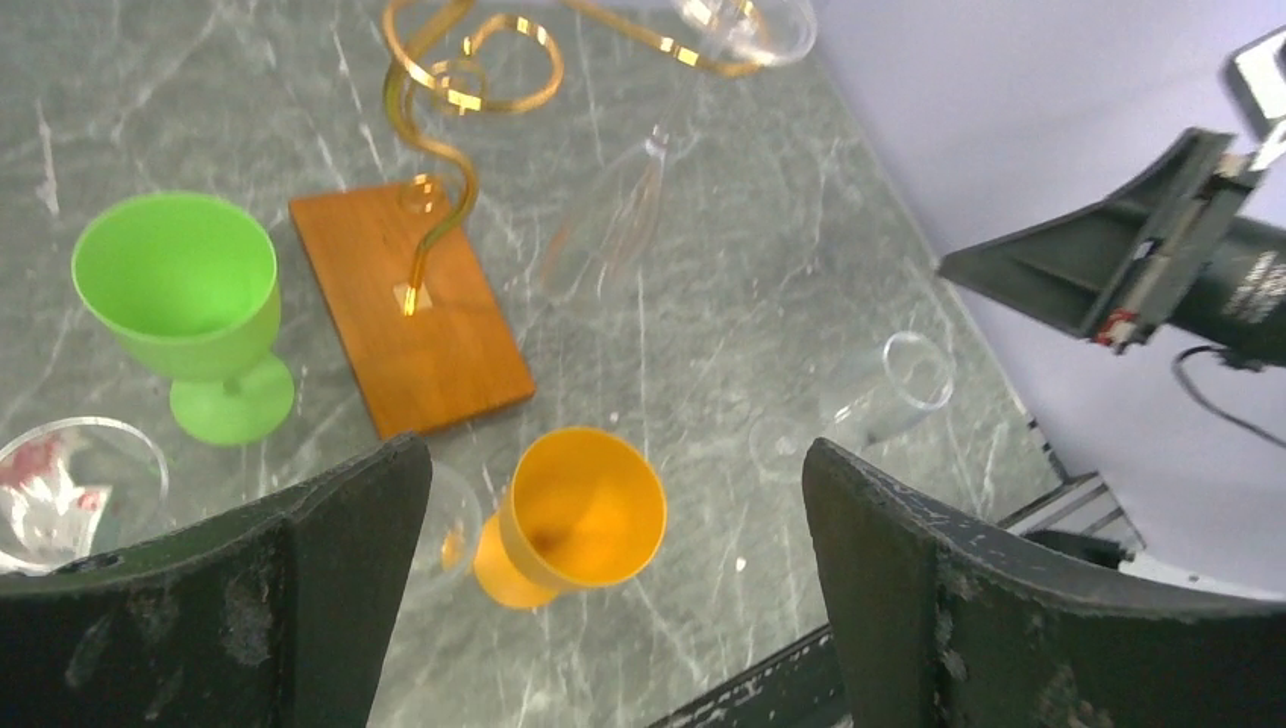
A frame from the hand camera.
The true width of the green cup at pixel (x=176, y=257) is 3.1 inches.
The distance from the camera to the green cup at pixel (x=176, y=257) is 13.5 inches.
